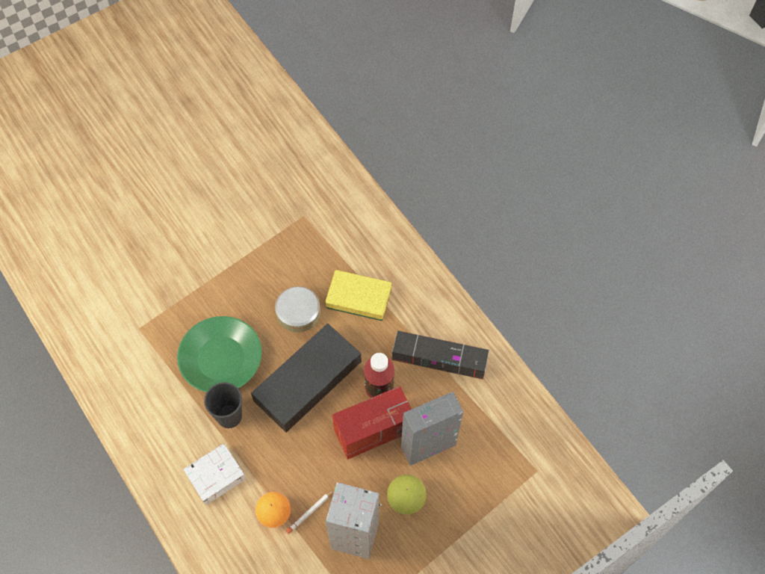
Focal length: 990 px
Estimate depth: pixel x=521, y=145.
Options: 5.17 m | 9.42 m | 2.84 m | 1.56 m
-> 2.84 m
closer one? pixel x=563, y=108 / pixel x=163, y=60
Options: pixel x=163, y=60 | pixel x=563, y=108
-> pixel x=163, y=60
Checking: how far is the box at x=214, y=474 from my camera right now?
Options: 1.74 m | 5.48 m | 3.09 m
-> 1.74 m
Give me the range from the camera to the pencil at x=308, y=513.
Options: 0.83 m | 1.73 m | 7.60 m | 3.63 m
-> 1.73 m
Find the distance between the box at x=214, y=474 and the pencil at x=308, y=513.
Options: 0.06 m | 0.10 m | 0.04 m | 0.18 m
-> 0.18 m
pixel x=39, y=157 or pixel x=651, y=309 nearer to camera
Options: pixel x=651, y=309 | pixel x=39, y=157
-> pixel x=39, y=157
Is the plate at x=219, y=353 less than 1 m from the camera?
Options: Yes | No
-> No
